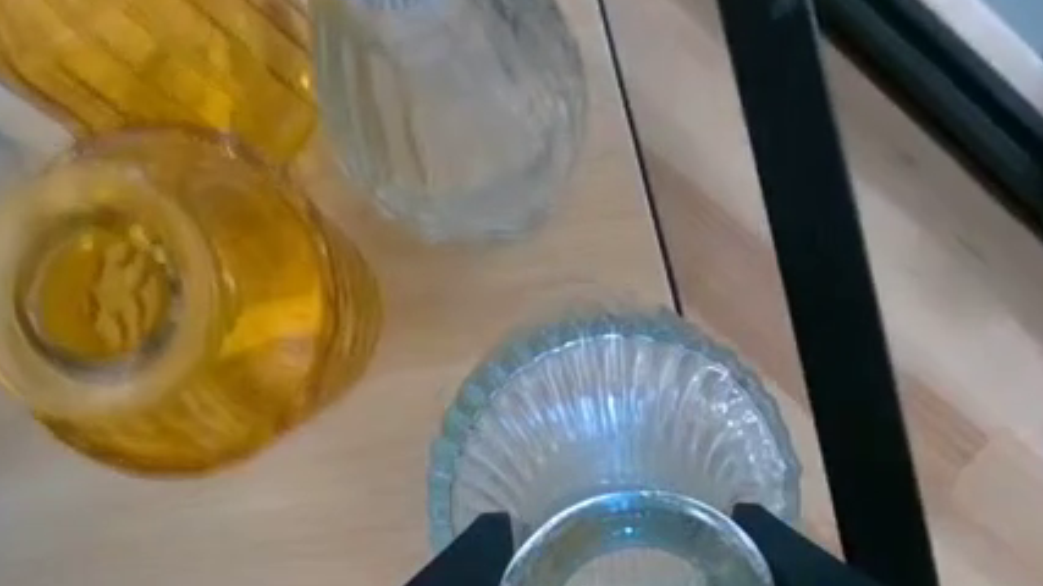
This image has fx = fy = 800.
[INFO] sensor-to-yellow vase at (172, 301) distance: 13.7 centimeters
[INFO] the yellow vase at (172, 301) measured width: 6.3 centimeters
